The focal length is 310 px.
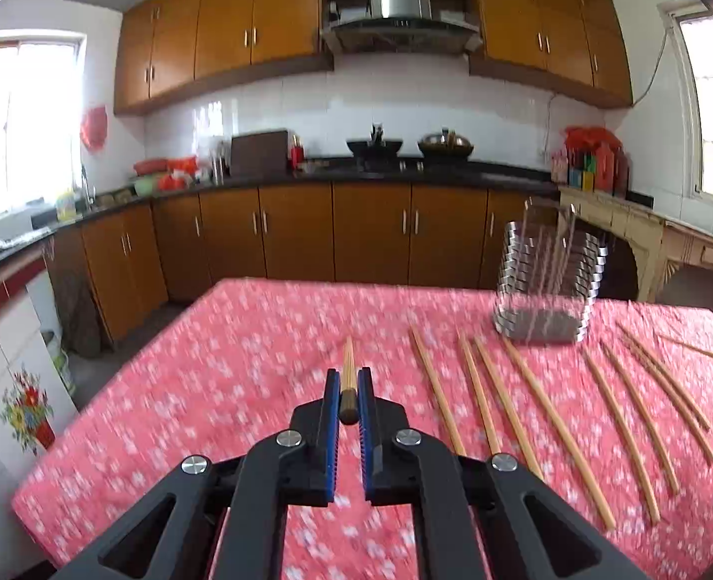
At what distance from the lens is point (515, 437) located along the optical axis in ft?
0.701

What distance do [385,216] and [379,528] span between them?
54.59 inches

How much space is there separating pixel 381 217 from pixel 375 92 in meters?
0.940

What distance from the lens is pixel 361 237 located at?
1.496m

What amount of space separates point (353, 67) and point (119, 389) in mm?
2075

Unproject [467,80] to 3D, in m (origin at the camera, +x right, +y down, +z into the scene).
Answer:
(0.724, -1.359, 1.563)

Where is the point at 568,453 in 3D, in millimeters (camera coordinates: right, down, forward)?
(181, 135, 187)

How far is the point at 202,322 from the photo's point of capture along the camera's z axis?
1.275 feet

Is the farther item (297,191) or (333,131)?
(333,131)

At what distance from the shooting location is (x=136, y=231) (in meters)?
1.425

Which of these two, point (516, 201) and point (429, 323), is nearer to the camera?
point (429, 323)

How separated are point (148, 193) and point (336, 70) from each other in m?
1.496

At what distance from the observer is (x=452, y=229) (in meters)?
1.428

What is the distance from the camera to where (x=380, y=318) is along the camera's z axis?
407 millimetres

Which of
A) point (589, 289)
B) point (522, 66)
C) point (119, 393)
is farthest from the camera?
point (522, 66)

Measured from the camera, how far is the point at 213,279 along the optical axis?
168.2 cm

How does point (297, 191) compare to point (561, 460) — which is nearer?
point (561, 460)

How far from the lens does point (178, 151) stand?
1.929 metres

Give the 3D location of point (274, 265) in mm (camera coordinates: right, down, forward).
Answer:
(-439, -134, 1605)

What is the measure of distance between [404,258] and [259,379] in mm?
1295

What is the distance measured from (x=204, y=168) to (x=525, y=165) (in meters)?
2.215

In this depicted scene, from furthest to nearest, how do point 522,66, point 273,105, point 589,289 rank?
point 273,105
point 522,66
point 589,289

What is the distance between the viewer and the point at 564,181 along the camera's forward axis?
1614 millimetres
